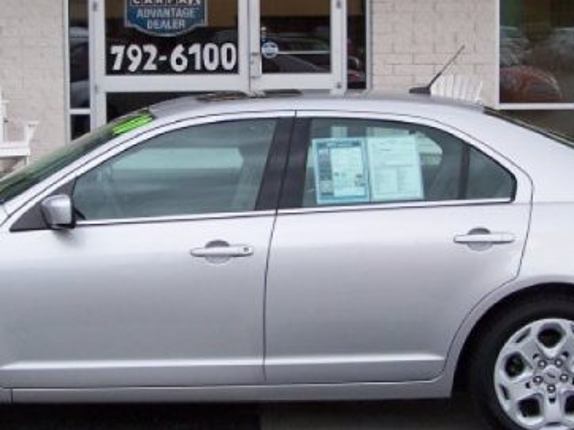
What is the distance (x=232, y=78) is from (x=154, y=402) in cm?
826

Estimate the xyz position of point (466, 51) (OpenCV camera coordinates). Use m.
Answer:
(1.88, -1.71, 14.02)

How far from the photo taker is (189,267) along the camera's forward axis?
226 inches

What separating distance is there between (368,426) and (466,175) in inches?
51.3

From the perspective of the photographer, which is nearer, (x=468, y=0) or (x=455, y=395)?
(x=455, y=395)

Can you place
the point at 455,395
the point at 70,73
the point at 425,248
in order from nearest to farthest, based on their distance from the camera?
the point at 425,248 < the point at 455,395 < the point at 70,73

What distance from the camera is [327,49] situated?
552 inches

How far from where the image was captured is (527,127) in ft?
20.6

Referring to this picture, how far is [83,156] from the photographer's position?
5.98 metres

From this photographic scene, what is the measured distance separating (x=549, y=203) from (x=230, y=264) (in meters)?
1.45

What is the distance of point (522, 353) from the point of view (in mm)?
5879

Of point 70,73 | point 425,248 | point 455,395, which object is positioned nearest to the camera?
point 425,248

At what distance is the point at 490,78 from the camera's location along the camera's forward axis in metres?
14.2

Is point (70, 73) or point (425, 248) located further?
point (70, 73)

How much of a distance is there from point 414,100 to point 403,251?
0.87m

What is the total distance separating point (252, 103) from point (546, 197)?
4.58 feet

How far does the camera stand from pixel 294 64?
46.0 feet

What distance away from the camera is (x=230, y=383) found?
19.1 ft

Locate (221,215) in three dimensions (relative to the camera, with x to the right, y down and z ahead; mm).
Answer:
(-290, 0, 5862)

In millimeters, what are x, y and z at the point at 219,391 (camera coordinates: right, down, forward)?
(-296, 771, 5860)

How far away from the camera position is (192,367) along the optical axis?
19.0 ft

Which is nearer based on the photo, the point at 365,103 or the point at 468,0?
the point at 365,103

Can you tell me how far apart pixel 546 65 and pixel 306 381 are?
9.33 m
